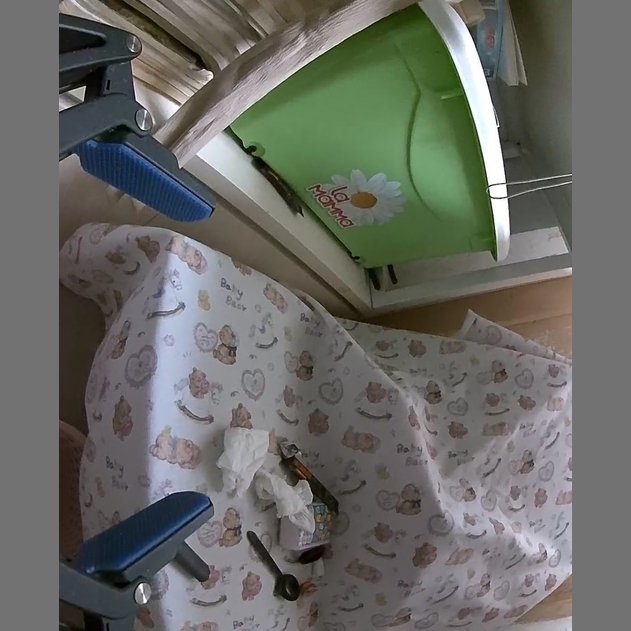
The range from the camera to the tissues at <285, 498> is 26.5 cm.
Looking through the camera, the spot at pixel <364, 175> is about 36.7 cm away.
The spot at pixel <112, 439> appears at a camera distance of 20.7 cm.
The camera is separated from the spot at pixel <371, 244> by 52.0 cm.
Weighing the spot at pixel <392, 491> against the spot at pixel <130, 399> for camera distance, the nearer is the spot at pixel <130, 399>.
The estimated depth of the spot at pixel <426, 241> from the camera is 49.0 cm.
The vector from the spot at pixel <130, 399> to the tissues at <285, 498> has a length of 16.8 cm.
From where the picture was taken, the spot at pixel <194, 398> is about 24.0 cm away.
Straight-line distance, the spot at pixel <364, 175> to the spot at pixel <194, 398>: 31.4 cm.
